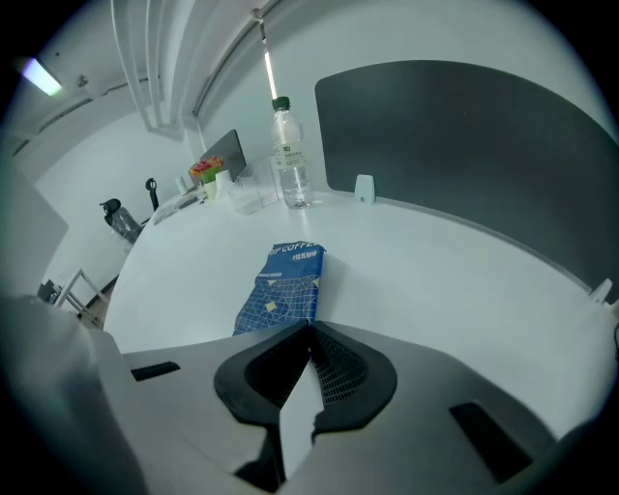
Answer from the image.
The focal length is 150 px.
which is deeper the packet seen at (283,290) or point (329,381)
the packet seen at (283,290)

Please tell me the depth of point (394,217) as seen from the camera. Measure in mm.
~222 mm

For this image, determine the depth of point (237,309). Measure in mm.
~135 mm

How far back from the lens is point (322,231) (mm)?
~221 mm

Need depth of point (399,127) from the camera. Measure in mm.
~162 mm

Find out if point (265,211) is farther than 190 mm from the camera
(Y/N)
Y

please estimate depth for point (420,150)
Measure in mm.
~164 mm

